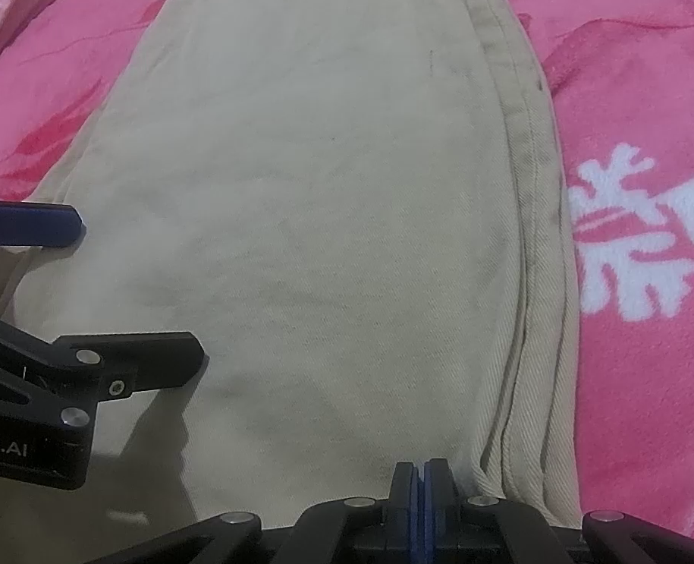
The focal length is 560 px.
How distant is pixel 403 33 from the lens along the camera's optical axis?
0.791ft

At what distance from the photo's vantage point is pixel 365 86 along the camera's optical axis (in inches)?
8.92

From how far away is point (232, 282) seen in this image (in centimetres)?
19.2

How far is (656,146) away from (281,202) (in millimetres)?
140

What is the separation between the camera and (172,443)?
0.560ft

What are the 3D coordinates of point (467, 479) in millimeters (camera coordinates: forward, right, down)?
(130, 29, 48)

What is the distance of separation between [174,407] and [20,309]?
102 mm

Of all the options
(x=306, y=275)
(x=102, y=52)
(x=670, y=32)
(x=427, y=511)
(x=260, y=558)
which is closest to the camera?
(x=260, y=558)

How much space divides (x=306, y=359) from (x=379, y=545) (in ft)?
0.29

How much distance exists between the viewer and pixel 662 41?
22.2 centimetres

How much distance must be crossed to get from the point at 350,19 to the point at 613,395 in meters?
0.21

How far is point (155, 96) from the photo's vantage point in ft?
0.89

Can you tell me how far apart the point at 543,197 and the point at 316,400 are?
0.10 m

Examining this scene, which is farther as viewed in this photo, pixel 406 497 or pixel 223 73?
pixel 223 73

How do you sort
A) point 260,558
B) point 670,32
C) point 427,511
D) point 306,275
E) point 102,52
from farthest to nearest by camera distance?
point 102,52 > point 670,32 > point 306,275 > point 427,511 > point 260,558

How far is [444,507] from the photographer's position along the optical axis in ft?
0.34

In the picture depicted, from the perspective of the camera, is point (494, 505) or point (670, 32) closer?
point (494, 505)

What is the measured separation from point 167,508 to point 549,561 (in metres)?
0.13

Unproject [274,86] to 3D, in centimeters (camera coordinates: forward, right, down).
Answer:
(24.5, -3.4, -8.8)

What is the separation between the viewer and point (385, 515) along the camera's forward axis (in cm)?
10.1

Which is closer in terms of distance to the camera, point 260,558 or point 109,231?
point 260,558

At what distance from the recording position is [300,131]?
0.22 metres

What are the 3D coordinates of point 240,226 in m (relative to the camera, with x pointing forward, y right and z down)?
(0.204, -0.039, -0.020)
